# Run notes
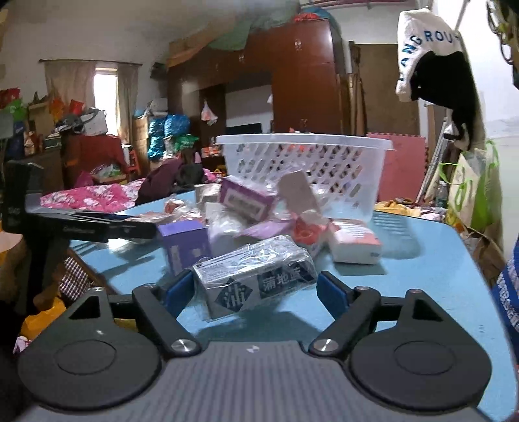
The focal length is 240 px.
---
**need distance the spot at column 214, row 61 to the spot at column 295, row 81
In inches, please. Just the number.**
51.3

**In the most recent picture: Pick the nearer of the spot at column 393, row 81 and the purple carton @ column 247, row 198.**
purple carton @ column 247, row 198

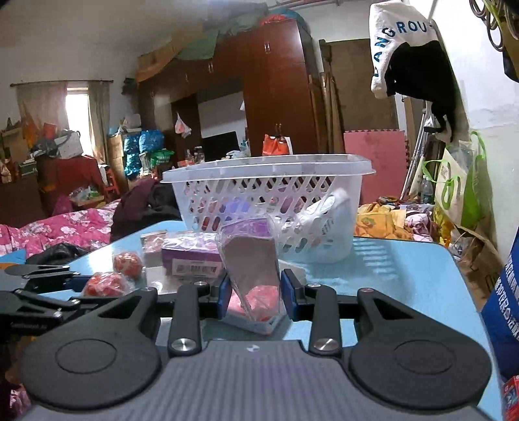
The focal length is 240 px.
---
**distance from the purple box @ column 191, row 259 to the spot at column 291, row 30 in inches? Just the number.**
109.7

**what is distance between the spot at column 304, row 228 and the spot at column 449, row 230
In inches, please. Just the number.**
36.4

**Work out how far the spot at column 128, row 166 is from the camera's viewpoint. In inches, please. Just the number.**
125.5

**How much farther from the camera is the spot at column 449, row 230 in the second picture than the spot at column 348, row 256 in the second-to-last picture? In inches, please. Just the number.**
22.2

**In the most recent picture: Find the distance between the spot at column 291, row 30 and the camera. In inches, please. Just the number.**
80.0

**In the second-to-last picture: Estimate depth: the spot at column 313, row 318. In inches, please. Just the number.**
6.4

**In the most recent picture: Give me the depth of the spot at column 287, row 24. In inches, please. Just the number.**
79.6

